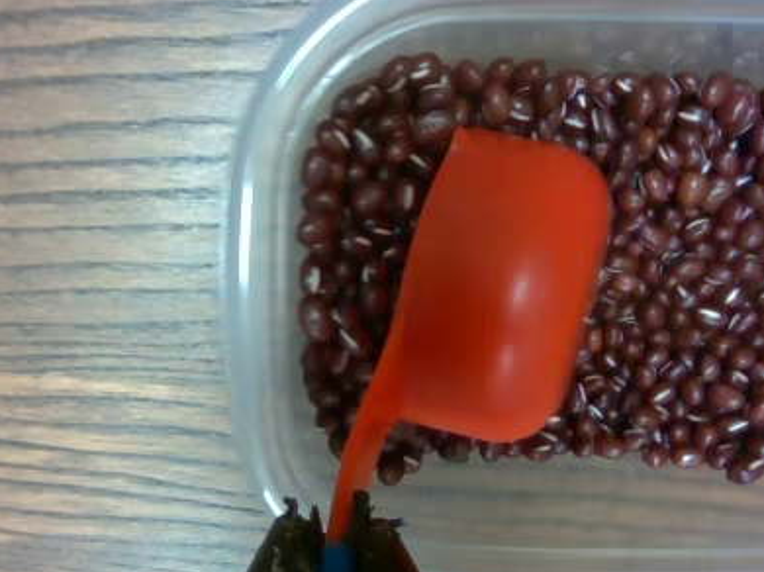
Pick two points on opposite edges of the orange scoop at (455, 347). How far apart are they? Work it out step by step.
Physical size ≈ 3.7 cm
Edge pixels: (392, 326), (567, 384)
Apparent size = √((567 - 392)² + (384 - 326)²) = 184 px
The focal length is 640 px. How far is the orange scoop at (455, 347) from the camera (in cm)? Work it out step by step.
Distance from the camera = focal length × physical size / apparent size = 640 × 3.7 / 184 = 12.9 cm
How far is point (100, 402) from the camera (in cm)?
18.6
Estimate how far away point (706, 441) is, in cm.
15.3
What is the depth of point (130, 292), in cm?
17.9
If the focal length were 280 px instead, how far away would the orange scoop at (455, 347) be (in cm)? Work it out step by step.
Distance from the camera = focal length × physical size / apparent size = 280 × 3.7 / 184 = 5.6 cm
